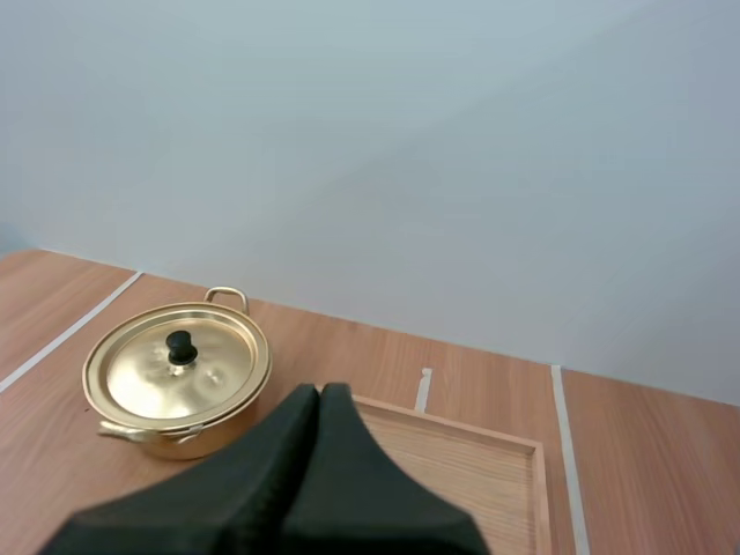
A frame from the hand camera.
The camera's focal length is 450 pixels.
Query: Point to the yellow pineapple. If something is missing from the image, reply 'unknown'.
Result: unknown
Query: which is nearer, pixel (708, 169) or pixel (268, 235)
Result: Pixel (708, 169)
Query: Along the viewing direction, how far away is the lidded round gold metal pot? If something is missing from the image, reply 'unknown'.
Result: 380 mm
